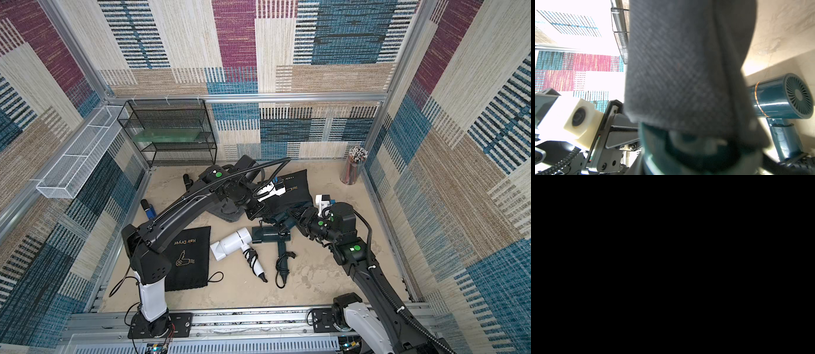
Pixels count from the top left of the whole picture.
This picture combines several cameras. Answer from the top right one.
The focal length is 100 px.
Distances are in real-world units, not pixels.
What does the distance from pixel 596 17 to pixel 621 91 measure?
0.47m

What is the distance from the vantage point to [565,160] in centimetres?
18.1

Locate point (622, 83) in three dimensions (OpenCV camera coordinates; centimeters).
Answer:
(-41.9, -2.5, 80.8)

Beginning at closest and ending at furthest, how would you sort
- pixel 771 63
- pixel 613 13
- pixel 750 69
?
pixel 771 63
pixel 750 69
pixel 613 13

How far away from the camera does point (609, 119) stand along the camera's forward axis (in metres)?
0.16

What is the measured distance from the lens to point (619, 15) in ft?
1.64

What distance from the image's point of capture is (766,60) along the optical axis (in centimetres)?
22.2

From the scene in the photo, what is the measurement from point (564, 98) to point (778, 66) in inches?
13.89

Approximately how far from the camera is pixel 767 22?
0.22 m

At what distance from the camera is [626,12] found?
0.49 metres

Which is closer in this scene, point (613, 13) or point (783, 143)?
point (783, 143)

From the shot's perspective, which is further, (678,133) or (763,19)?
(763,19)

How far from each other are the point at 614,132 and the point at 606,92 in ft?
2.44

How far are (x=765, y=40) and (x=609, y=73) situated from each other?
36.32 inches

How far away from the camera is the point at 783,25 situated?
0.20 metres

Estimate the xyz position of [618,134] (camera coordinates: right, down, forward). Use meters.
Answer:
(-0.083, 0.068, 0.150)

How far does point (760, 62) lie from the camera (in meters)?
0.23

